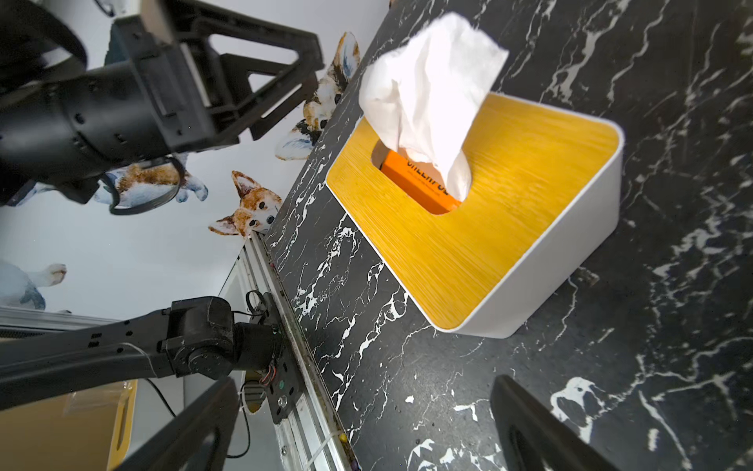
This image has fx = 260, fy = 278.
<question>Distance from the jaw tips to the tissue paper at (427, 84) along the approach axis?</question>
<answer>about 97 millimeters</answer>
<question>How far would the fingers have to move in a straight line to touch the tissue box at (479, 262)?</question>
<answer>about 90 millimeters</answer>
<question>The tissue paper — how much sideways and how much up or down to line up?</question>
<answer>right by 31 millimeters, up by 94 millimeters</answer>
